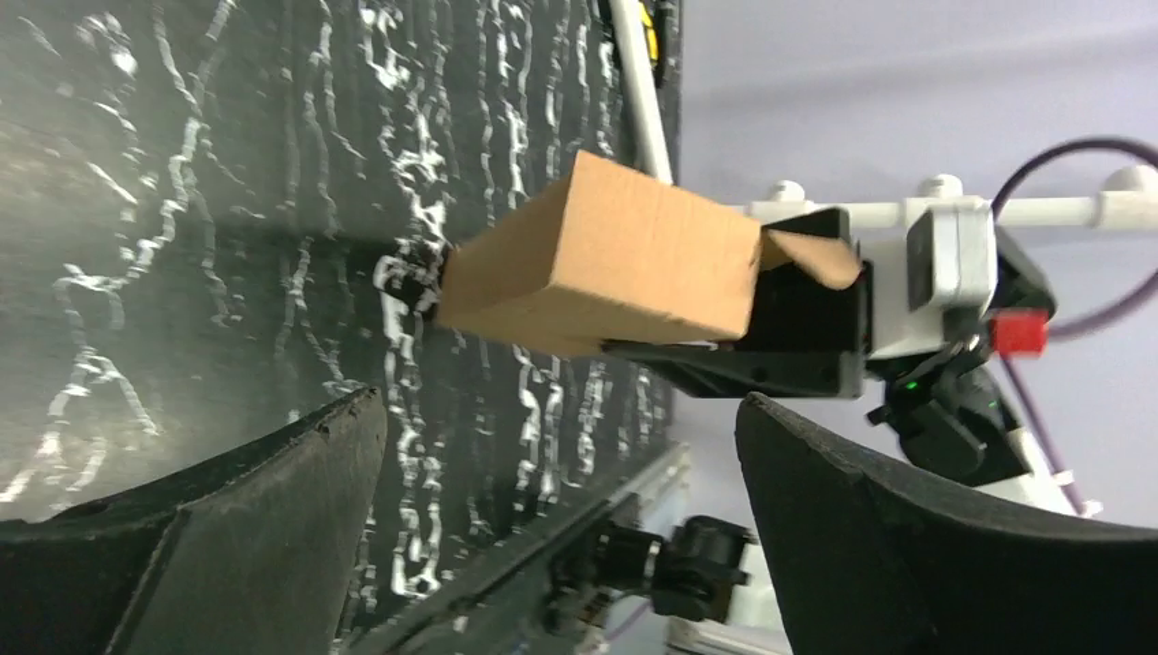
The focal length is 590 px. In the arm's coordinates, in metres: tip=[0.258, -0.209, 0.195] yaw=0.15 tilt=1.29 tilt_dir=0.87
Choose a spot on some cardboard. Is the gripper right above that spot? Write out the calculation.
Cardboard: at (620, 259)
Spot straight below the gripper: (104, 346)
Gap right in the image ≈ 0.090 m
Gap up in the image ≈ 0.030 m
Image right, in the arm's axes = (cos(yaw), sin(yaw)) = (cos(0.15), sin(0.15)) = (0.989, 0.149)
Image up, in the arm's axes = (-sin(yaw), cos(yaw)) = (-0.149, 0.989)
Move = gap right × image right + gap up × image up = 0.090 × (0.989, 0.149) + 0.030 × (-0.149, 0.989) = (0.085, 0.043) m
Goal = tip + move = (0.258, -0.209) + (0.085, 0.043) = (0.343, -0.166) m
Distance to move = √(0.085² + 0.043²) = 0.095 m
Lined up (within 0.02 m)? 0.095 ≥ 0.02, so no
